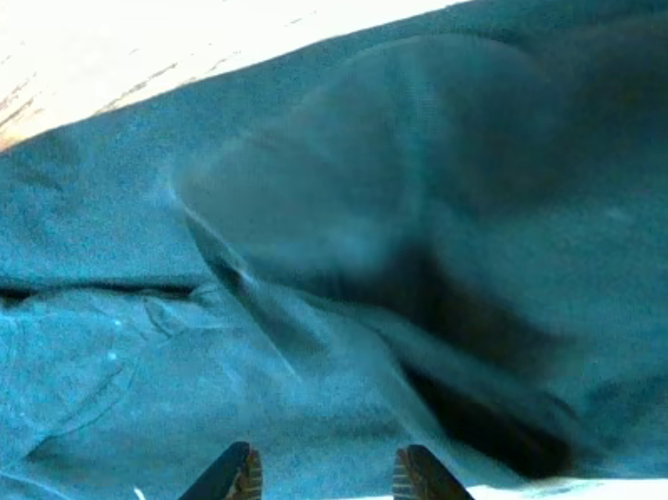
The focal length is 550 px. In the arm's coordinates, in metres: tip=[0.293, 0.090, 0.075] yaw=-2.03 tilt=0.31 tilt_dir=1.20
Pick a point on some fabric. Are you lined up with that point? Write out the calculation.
Fabric: at (472, 234)
Spot straight below the gripper: (401, 290)
Offset right in the picture: about 0.018 m
Offset up in the picture: about 0.019 m
Picture right, in the arm's axes = (cos(yaw), sin(yaw)) = (cos(-2.03), sin(-2.03)) = (-0.443, -0.896)
Picture up, in the arm's axes = (-sin(yaw), cos(yaw)) = (0.896, -0.443)
Move = offset right * picture right + offset up * picture up = 0.018 * (-0.443, -0.896) + 0.019 * (0.896, -0.443) = (0.009, -0.025) m
Goal = tip + move = (0.293, 0.090) + (0.009, -0.025) = (0.302, 0.065) m
Distance to move = sqrt(0.009^2 + (-0.025)^2) = 0.027 m
Lined up (within 0.02 m)? 0.027 >= 0.02, so no
